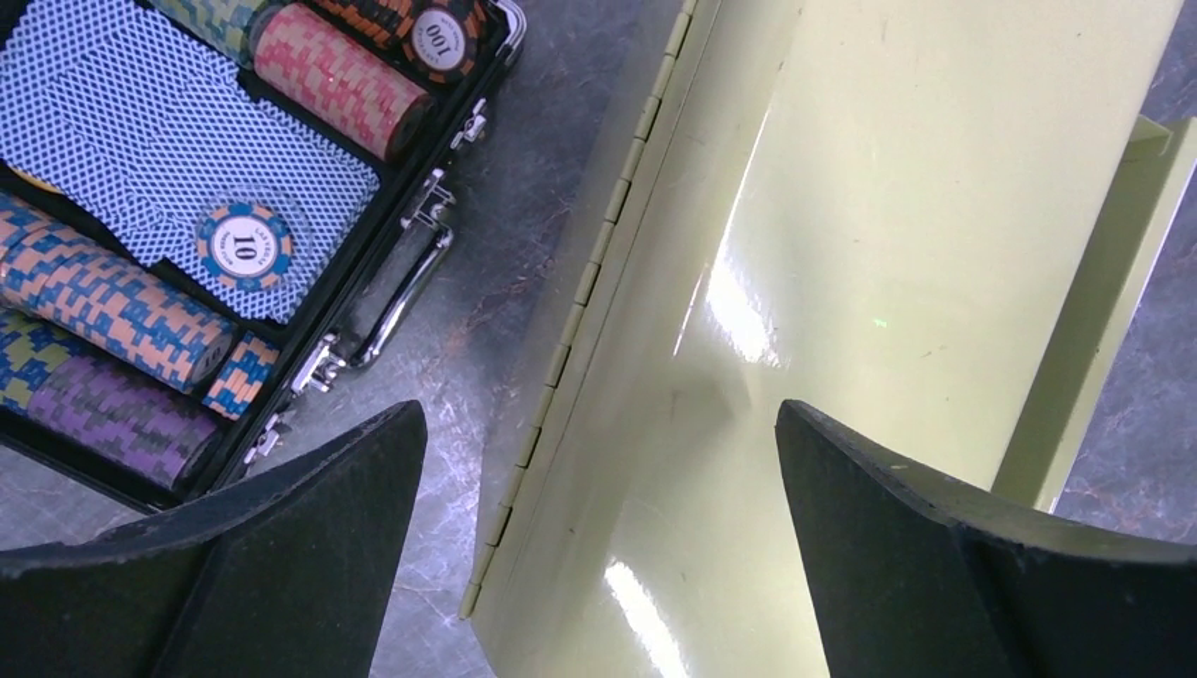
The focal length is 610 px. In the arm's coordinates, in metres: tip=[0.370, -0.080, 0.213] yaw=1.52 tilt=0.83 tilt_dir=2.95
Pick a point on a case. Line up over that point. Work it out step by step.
Case: pixel (410, 205)
Where the gripper would land: (595, 411)
Offset right in the image ≈ -0.068 m
Offset up in the image ≈ 0.075 m
Image right, in the arm's axes = (cos(yaw), sin(yaw)) = (cos(1.52), sin(1.52)) = (0.051, 0.999)
Image up, in the arm's axes = (-sin(yaw), cos(yaw)) = (-0.999, 0.051)
Move = offset right * image right + offset up * image up = -0.068 * (0.051, 0.999) + 0.075 * (-0.999, 0.051) = (-0.078, -0.064) m
New position = tip + move = (0.370, -0.080) + (-0.078, -0.064) = (0.292, -0.144) m
Distance to move = sqrt((-0.078)^2 + (-0.064)^2) = 0.101 m
Lined up to begin with (within 0.02 m)? 0.101 >= 0.02, so no
